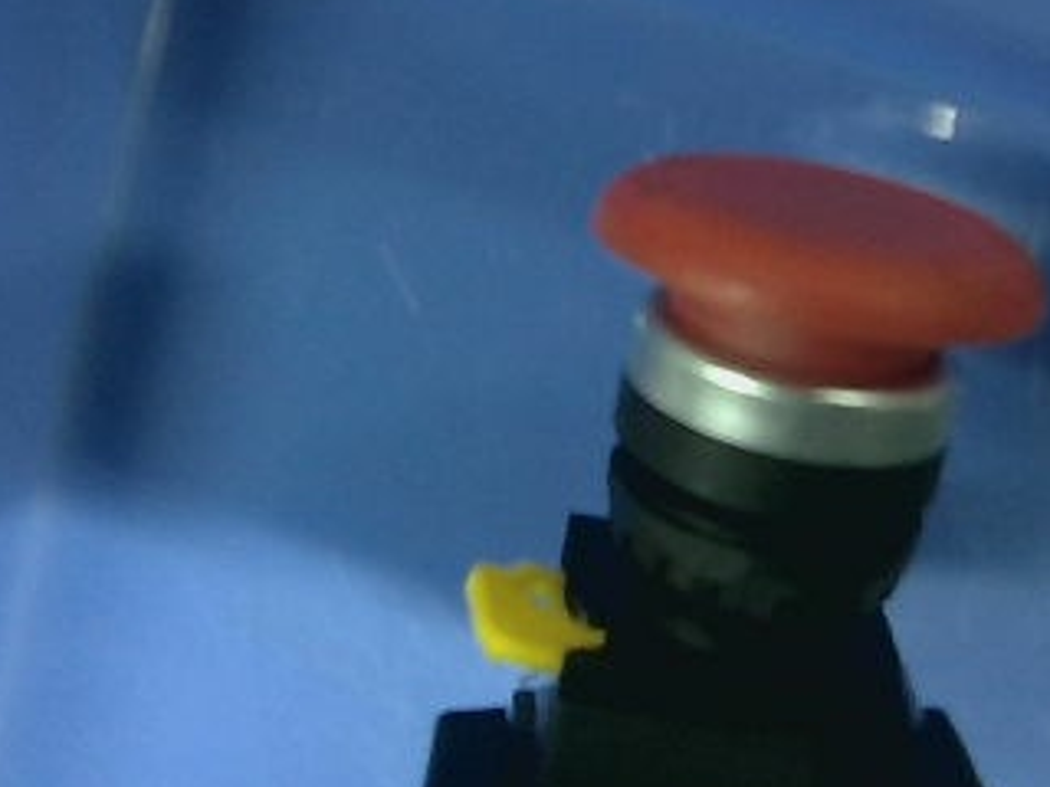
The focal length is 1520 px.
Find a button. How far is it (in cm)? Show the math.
Pixel: (821, 260)
Edge pixels: (594, 219), (1033, 329)
Size in the image = sqrt((1033 - 594)^2 + (329 - 219)^2) = 453 px
Actual size: about 3.9 cm
Distance = focal length * actual size / size in the image = 1520 * 3.9 / 453 = 13.1 cm
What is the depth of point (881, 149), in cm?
19.5
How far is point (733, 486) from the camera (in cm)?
13.2
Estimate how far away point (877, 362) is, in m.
0.131
